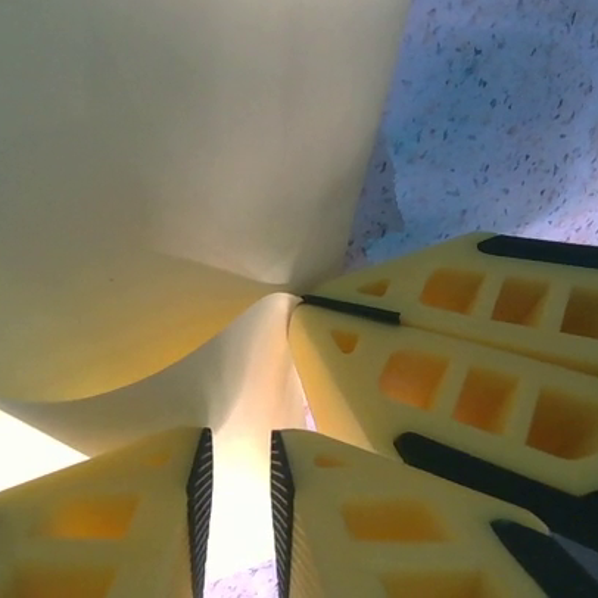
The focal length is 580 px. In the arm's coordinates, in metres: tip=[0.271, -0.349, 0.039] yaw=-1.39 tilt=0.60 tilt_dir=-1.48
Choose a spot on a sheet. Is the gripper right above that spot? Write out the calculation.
Sheet: at (102, 112)
Going straight down, the gripper lands at: (165, 362)
Offset right in the image ≈ -0.006 m
Offset up in the image ≈ 0.051 m
Image right, in the arm's axes = (cos(yaw), sin(yaw)) = (cos(-1.39), sin(-1.39)) = (0.180, -0.984)
Image up, in the arm's axes = (-sin(yaw), cos(yaw)) = (0.984, 0.180)
Move = offset right * image right + offset up * image up = -0.006 * (0.180, -0.984) + 0.051 * (0.984, 0.180) = (0.049, 0.015) m
Goal = tip + move = (0.271, -0.349) + (0.049, 0.015) = (0.320, -0.334) m
Distance to move = sqrt(0.049^2 + 0.015^2) = 0.051 m
Lined up (within 0.02 m)? 0.051 >= 0.02, so no
